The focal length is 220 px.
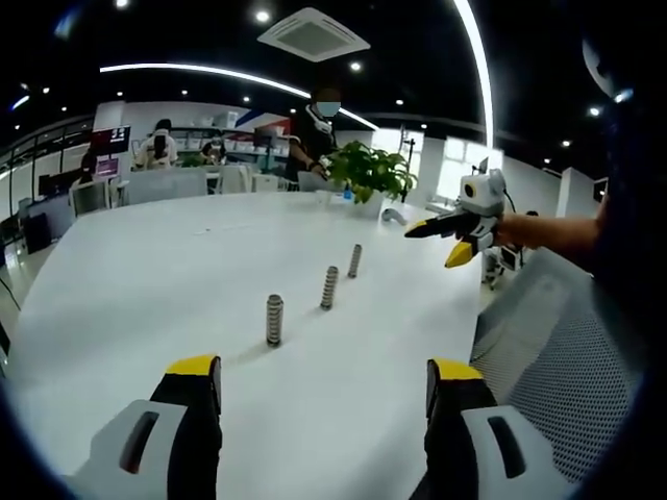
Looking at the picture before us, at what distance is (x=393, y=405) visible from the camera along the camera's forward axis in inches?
6.21

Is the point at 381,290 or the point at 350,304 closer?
the point at 350,304

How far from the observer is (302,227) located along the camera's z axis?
24.86 inches

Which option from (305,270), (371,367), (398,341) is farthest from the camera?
(305,270)

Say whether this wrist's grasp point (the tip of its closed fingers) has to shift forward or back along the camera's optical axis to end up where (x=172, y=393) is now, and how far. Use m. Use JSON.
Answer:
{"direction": "back", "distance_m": 0.056}

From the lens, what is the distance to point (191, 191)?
102.1 centimetres

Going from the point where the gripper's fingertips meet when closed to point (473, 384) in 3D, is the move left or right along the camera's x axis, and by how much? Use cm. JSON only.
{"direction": "right", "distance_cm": 6.1}

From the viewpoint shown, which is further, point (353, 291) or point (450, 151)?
point (450, 151)

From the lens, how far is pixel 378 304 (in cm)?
31.2

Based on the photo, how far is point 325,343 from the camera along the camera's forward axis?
0.226m

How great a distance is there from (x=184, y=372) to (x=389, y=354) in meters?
0.202

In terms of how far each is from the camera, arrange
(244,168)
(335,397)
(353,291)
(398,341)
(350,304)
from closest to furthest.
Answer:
1. (335,397)
2. (398,341)
3. (350,304)
4. (353,291)
5. (244,168)

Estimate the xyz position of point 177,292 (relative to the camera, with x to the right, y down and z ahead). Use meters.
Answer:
(-0.212, 0.046, 0.252)

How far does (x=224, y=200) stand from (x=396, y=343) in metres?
0.941

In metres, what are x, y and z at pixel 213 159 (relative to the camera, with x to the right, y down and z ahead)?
(-1.979, -1.680, 3.091)

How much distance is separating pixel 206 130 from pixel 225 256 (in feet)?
17.534

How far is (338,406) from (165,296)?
256mm

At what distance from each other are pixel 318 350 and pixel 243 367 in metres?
0.079

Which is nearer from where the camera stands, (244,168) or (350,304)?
(350,304)

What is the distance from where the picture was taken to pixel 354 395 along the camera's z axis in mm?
167

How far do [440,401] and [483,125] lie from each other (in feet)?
17.066

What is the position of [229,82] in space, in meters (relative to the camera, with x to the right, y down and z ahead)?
(-2.352, -4.140, 3.534)

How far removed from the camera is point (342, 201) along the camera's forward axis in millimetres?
1285

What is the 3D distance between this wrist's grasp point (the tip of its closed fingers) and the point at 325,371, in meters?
0.089

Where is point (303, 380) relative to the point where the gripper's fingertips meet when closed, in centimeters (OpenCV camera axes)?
(-2.7, 5.0, 6.0)

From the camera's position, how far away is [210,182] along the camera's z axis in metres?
2.560

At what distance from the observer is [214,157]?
3113mm
